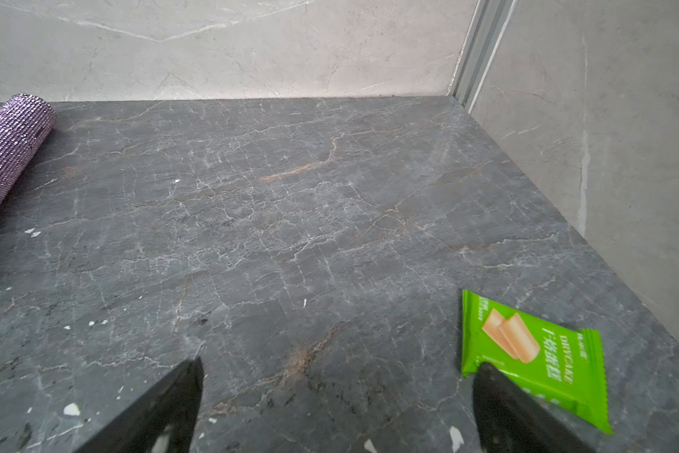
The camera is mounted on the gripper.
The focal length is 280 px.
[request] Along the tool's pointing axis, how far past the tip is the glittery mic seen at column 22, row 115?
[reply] about 22.0cm
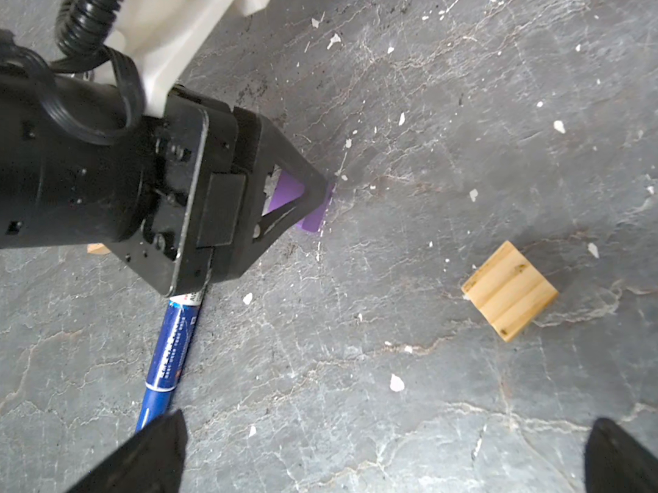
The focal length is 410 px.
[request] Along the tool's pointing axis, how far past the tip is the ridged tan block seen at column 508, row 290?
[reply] about 8.0cm
